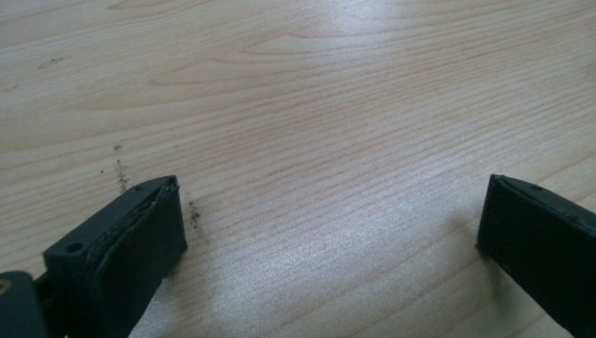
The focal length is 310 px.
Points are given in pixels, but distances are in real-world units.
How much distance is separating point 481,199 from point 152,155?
0.116 metres

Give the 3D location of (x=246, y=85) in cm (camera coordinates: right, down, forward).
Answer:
(-2.1, -3.4, 12.5)

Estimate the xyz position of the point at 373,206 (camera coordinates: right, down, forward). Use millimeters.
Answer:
(25, 12, 102)

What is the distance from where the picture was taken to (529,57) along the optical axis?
130mm

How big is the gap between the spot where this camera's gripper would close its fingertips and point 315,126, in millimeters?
24

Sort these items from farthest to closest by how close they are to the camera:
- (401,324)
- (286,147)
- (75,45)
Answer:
(75,45) > (286,147) > (401,324)

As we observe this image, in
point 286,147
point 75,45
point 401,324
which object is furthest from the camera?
point 75,45

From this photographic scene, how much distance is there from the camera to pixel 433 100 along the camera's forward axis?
0.396 feet

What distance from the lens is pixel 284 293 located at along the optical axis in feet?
0.296

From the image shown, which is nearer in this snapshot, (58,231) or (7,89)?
(58,231)

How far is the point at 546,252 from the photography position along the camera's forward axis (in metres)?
0.067

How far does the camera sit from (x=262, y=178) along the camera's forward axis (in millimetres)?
107

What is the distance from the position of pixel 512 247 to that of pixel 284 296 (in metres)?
0.062

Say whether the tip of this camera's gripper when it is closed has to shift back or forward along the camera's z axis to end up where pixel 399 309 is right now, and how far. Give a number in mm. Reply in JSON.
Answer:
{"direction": "back", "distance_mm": 26}

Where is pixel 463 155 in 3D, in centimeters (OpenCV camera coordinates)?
(6.0, -0.5, 11.0)

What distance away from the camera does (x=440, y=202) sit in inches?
4.02

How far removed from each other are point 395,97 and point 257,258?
8.1cm

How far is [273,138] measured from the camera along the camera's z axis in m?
0.114

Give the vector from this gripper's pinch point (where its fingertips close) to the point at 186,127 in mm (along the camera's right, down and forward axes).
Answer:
(-52, -23, 3)

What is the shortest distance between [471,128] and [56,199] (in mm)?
151

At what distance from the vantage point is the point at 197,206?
10.3cm

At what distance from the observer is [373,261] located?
9.4 cm

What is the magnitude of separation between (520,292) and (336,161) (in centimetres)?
6.8

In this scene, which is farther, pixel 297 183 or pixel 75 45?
pixel 75 45

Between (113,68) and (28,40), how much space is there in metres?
0.047

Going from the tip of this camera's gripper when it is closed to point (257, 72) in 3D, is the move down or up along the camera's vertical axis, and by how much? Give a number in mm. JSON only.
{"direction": "up", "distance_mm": 48}

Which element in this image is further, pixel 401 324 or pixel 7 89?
pixel 7 89
